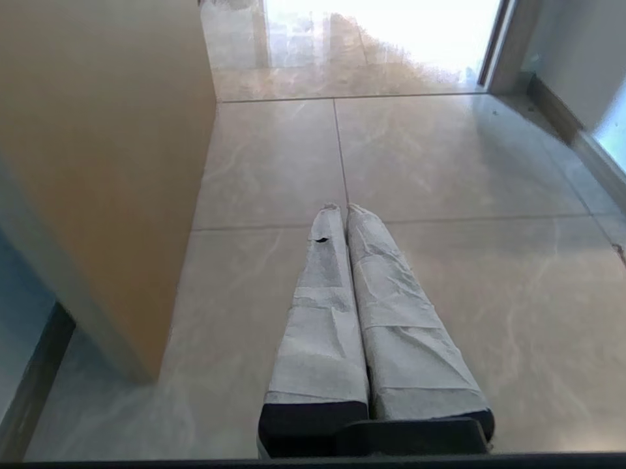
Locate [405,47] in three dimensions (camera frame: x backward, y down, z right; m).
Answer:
(-1.755, -0.766, 0.378)

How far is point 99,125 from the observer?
59.2 centimetres

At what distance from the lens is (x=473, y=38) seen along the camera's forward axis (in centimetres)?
181.2

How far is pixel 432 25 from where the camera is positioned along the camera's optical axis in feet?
6.274

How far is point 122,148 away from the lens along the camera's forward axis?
66.9 centimetres

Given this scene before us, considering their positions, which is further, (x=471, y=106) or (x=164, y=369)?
(x=471, y=106)

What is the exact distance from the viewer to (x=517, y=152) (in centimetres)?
125.0

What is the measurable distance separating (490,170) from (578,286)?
409mm

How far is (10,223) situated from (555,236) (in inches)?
42.00

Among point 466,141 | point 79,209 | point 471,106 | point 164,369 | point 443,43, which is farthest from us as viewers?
point 443,43

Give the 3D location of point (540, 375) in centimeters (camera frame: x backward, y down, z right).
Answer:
(-78.0, 26.0, 41.9)

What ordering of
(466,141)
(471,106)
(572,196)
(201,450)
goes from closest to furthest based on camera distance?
(201,450) → (572,196) → (466,141) → (471,106)

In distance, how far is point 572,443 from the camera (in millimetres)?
695

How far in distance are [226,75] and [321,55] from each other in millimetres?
398

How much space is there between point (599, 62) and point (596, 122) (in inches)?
6.25

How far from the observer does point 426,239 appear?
3.331 feet

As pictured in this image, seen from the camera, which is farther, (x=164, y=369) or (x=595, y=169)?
(x=595, y=169)

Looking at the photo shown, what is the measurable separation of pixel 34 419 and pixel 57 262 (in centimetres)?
40.0

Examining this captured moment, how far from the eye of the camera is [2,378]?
0.665 metres

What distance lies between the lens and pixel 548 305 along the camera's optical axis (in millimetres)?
886

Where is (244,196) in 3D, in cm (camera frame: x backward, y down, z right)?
(-113.1, -10.1, -18.2)

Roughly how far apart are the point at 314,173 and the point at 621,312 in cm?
77.9

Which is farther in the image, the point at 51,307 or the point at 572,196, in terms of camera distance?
the point at 572,196
